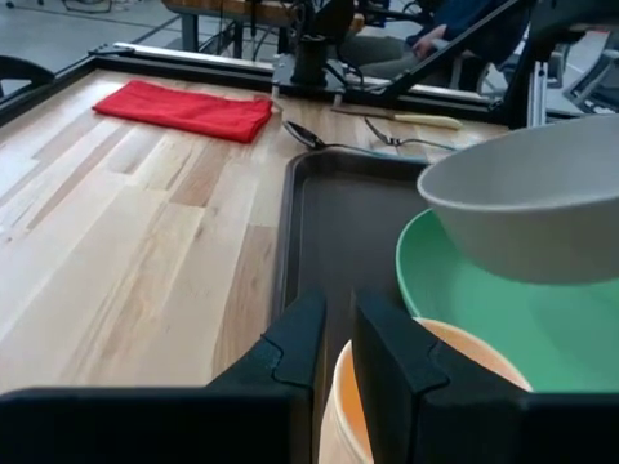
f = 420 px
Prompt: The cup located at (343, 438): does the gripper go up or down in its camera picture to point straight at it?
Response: Down.

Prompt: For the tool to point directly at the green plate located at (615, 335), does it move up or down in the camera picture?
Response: Down.

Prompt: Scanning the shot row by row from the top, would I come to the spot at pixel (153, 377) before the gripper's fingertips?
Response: No.

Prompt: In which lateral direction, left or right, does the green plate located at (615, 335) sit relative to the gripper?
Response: Right.

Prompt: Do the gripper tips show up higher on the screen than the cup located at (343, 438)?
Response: Yes.

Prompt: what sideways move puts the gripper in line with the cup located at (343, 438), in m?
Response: Right 0.005 metres.

